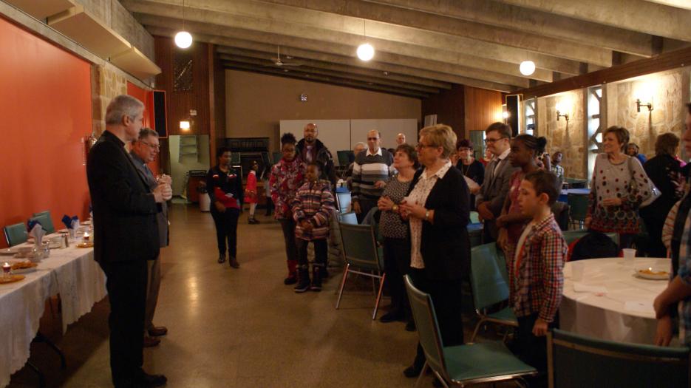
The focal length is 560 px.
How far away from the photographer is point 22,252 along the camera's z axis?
3916 mm

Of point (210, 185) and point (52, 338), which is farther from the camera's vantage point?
point (210, 185)

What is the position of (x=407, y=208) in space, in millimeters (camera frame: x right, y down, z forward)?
(348, 83, 3125)

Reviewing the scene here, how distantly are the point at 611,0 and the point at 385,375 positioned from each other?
258 inches

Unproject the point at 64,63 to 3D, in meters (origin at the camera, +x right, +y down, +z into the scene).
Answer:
(-3.89, -1.80, 7.71)

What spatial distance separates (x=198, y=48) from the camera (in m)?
16.0

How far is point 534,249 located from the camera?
2652 mm

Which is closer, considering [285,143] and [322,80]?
[285,143]

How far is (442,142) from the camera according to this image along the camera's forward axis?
3.22 metres

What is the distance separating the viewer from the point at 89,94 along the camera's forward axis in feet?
29.2

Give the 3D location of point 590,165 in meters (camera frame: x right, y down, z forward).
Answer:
(4.97, -0.58, 11.29)

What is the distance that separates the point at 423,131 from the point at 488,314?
121cm

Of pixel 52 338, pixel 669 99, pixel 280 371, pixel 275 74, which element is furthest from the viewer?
pixel 275 74

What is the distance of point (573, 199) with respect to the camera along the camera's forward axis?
763 centimetres

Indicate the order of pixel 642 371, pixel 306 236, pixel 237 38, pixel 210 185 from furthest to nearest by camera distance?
pixel 237 38 > pixel 210 185 > pixel 306 236 > pixel 642 371

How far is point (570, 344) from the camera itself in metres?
1.87

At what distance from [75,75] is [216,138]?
8540 millimetres

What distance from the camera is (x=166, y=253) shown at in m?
8.18

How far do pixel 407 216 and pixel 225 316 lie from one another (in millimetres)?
2496

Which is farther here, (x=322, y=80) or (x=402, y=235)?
(x=322, y=80)

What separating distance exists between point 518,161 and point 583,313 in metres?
1.41

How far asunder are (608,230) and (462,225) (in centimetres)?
214

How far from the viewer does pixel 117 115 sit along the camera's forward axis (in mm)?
3129
